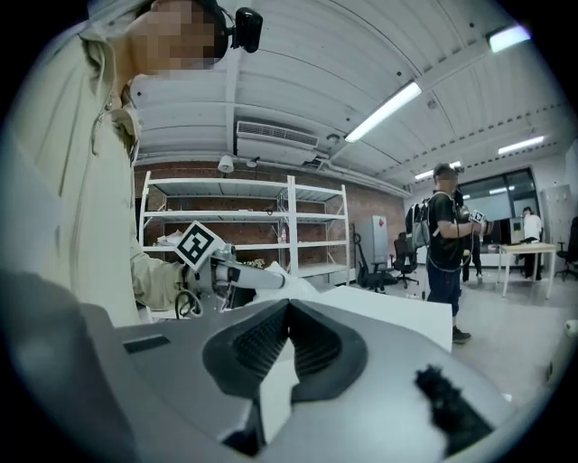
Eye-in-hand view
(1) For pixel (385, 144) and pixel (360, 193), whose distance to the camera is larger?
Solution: Pixel (360, 193) is the farther one.
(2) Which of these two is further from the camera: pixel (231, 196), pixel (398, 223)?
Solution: It's pixel (398, 223).
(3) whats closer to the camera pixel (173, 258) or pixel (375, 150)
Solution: Should be pixel (173, 258).
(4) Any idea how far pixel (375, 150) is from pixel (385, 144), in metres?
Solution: They're about 0.28 meters apart.
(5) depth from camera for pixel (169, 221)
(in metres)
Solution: Close to 1.76 meters.
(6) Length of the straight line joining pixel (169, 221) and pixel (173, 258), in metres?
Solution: I'd say 0.61 meters.
